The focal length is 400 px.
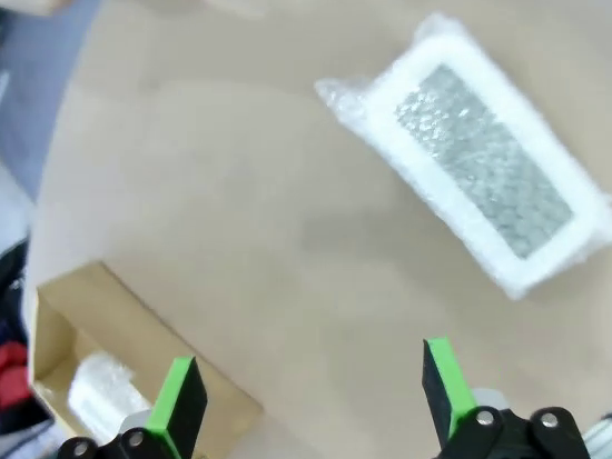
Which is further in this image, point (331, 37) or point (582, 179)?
point (331, 37)

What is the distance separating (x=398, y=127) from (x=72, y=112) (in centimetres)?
34.6

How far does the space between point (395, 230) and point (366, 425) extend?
18.1 cm

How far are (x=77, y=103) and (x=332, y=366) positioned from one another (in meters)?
0.362

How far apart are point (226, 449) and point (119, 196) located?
25.8cm

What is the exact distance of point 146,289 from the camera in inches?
15.23

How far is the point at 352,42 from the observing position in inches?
10.10

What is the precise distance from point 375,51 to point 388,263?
14.9 centimetres

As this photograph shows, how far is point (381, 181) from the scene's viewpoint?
0.900 feet

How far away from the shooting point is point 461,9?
22.5 centimetres

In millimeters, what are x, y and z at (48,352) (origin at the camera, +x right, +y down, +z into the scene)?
(-308, 144, 398)

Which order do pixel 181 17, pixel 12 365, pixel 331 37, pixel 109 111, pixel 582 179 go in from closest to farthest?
pixel 582 179
pixel 331 37
pixel 181 17
pixel 109 111
pixel 12 365

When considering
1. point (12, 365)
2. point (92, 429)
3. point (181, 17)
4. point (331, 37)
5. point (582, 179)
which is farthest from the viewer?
point (12, 365)

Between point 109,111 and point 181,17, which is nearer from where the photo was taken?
point 181,17

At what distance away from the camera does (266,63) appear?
282mm

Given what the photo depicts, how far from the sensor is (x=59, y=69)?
5.310 ft

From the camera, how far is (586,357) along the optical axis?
24.3cm

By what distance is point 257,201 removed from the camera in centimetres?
31.4

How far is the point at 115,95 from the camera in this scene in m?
0.342

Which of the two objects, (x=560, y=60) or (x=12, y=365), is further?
(x=12, y=365)

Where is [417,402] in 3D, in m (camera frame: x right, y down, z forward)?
(0.093, 0.143, 0.305)

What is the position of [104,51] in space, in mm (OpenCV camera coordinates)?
(-197, -176, 335)

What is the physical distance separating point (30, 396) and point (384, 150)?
6.668ft
